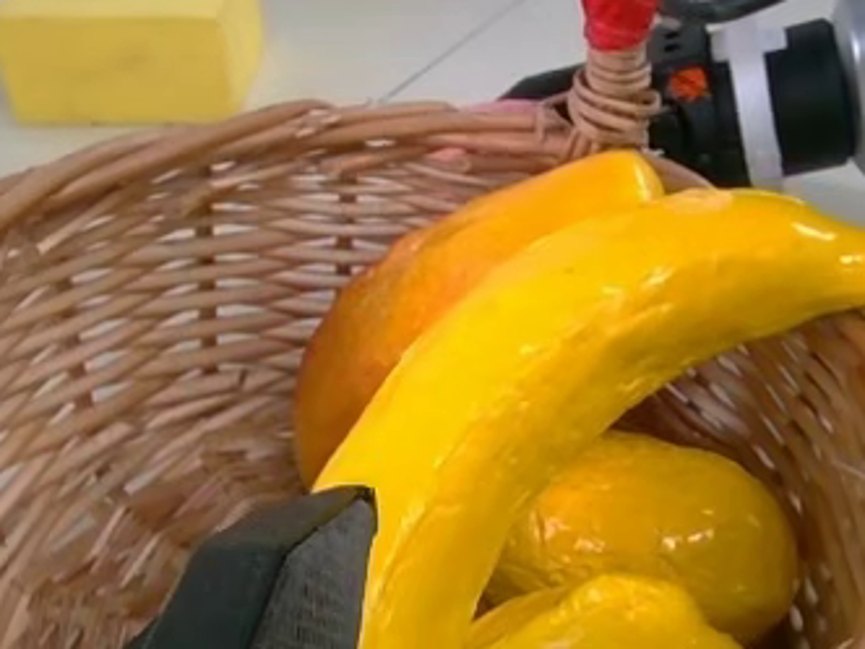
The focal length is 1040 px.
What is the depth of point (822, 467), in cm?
21.5
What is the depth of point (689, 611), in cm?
18.2
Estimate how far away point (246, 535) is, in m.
0.085
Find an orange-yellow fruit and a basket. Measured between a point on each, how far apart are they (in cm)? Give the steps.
Orange-yellow fruit: pixel (376, 316), depth ≈ 23.2 cm
Basket: pixel (6, 420), depth ≈ 22.4 cm
Difference across the image ≈ 8.3 cm
Depth difference = 23.2 - 22.4 = 0.8 cm
Straight-line distance = √(difference across the image² + depth difference²) = √(8.3² + 0.8²) = 8.3 cm
